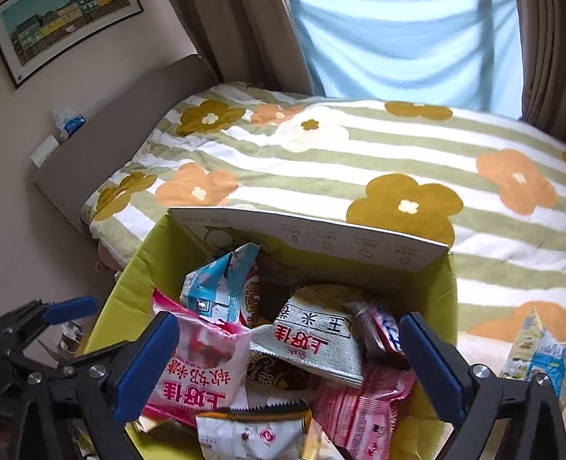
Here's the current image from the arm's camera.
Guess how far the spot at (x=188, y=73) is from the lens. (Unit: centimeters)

119.4

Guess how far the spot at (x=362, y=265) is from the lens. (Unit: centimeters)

22.9

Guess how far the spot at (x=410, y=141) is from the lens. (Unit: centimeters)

73.1

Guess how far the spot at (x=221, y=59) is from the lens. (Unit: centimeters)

122.3

